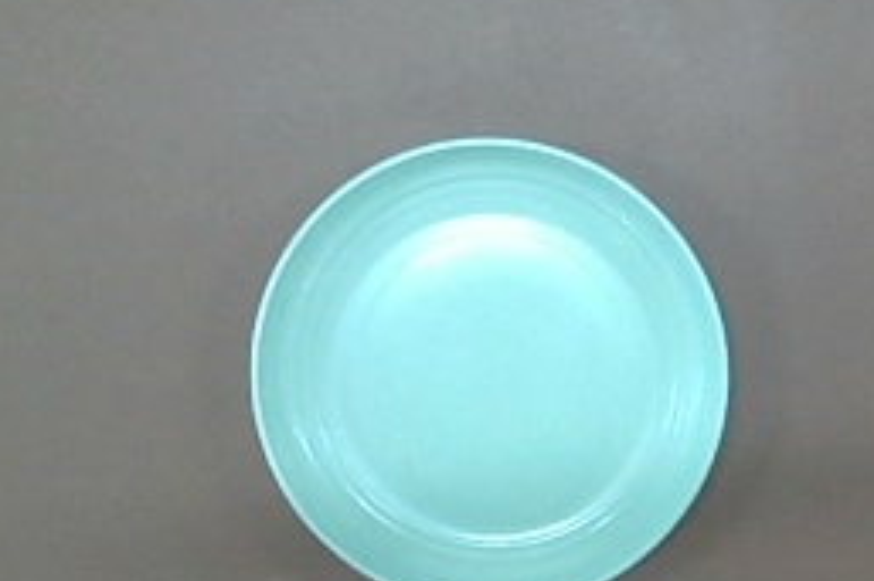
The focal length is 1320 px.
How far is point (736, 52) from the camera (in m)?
0.556
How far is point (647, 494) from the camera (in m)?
0.562
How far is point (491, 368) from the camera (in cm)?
56.5
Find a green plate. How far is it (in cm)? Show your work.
Pixel: (491, 365)
Edge pixels: (253, 375), (726, 375)
Size in pixels = 726 - 253 = 473 px
Physical size ≈ 19.7 cm
Depth = focal length · physical size / size in pixels = 1320 · 19.7 / 473 = 55.0 cm
